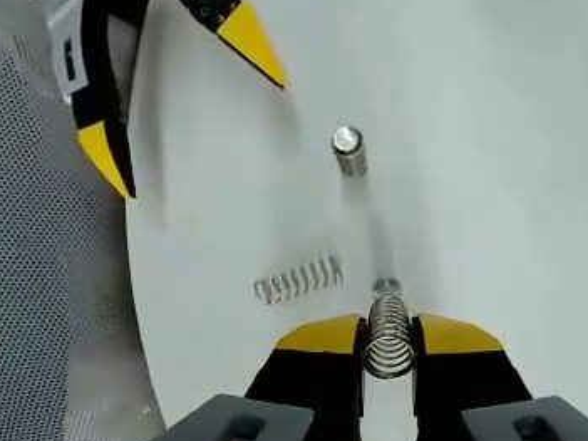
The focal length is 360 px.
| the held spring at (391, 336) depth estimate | 11 cm |
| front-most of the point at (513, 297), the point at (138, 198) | the point at (513, 297) |
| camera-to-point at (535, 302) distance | 18 cm |
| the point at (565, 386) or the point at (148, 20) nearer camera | the point at (565, 386) |
